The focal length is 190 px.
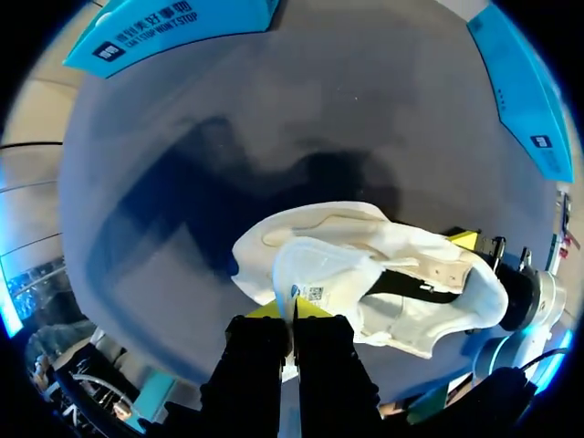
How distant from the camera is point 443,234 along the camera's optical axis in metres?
0.19

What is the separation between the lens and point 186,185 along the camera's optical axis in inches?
7.73

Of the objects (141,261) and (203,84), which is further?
(141,261)

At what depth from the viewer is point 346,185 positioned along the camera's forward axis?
188 mm

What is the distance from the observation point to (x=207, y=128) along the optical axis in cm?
18.3

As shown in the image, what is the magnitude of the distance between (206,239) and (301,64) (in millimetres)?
230

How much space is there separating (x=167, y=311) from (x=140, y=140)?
0.847 feet

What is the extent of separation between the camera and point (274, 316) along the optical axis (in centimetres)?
9.1

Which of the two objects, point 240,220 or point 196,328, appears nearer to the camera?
point 240,220

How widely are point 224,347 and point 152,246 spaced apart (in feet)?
0.59

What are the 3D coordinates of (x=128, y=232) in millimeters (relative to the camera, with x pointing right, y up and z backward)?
(-244, -14, -214)

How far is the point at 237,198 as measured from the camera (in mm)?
196

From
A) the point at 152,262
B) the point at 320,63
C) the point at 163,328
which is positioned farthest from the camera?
the point at 163,328

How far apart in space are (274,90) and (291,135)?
2.27 inches

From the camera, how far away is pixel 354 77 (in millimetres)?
163

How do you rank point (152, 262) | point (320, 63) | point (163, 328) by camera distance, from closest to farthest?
point (320, 63), point (152, 262), point (163, 328)

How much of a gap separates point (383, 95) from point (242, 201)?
0.656 ft

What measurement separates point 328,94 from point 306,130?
0.05 meters

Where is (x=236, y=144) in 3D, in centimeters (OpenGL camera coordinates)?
(-5.6, 8.2, -18.5)

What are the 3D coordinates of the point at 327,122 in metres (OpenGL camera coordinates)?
(0.037, 0.103, -0.176)

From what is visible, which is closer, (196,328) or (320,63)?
(320,63)

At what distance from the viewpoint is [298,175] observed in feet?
0.62

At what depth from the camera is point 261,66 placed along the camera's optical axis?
0.17 meters
